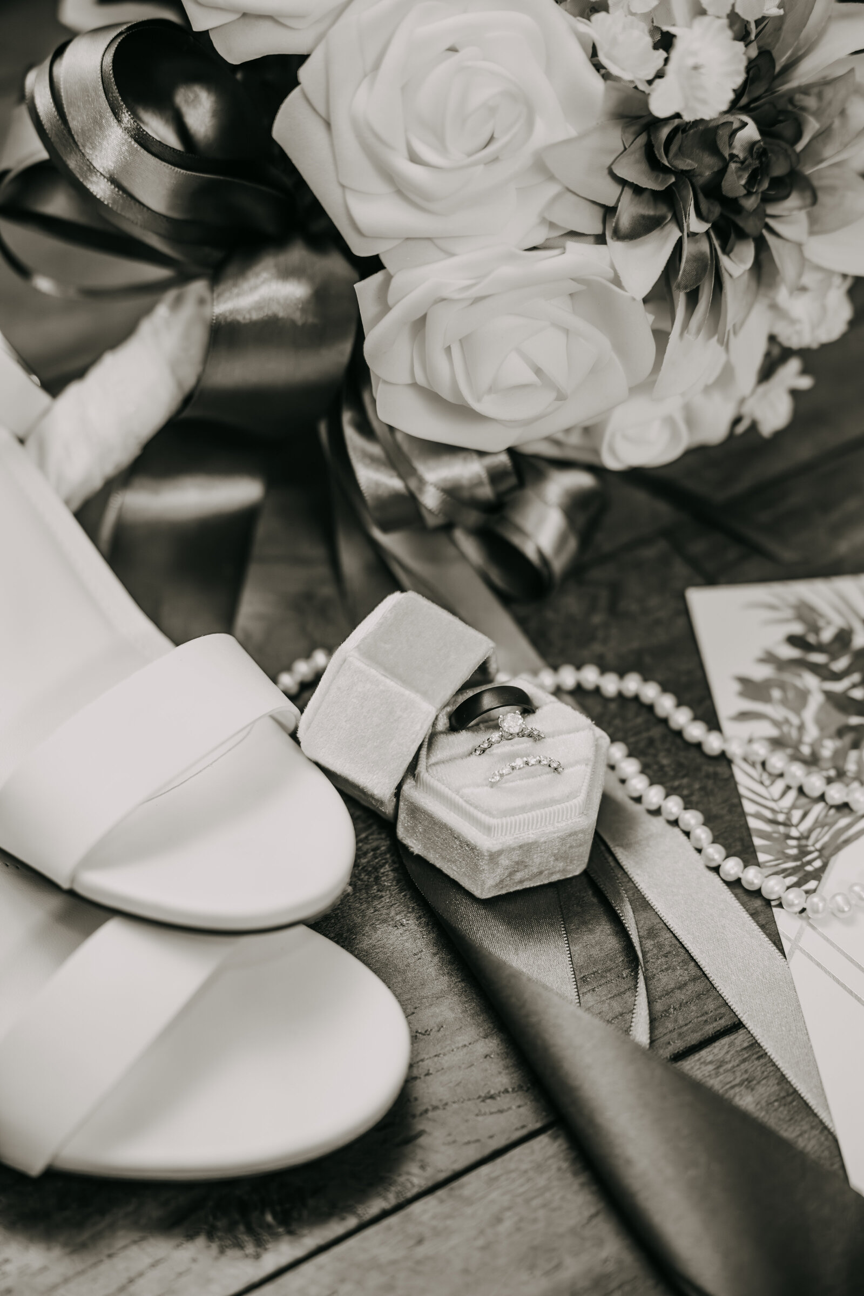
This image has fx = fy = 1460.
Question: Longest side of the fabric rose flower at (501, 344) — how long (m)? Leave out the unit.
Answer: 0.078

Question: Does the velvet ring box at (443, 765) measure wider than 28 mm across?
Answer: Yes

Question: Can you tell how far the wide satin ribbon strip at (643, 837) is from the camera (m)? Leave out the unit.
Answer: 0.410

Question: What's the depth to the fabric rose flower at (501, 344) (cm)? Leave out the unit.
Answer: 39.4

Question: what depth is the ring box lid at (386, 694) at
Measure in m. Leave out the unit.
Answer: 0.372

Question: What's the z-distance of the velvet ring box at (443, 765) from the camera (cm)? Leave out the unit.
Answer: 37.9

